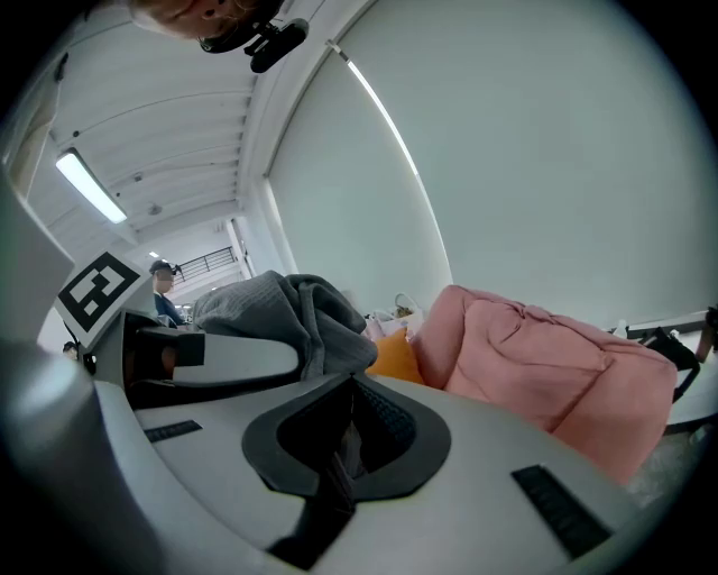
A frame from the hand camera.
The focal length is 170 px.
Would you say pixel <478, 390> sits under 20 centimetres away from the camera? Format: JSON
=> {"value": false}
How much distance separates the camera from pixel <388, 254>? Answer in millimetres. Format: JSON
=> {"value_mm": 1034}
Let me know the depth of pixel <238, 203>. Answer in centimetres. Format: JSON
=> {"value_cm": 227.2}
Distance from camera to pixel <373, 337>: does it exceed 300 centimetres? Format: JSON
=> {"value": false}
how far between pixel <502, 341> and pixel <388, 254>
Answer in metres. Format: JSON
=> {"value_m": 0.821}
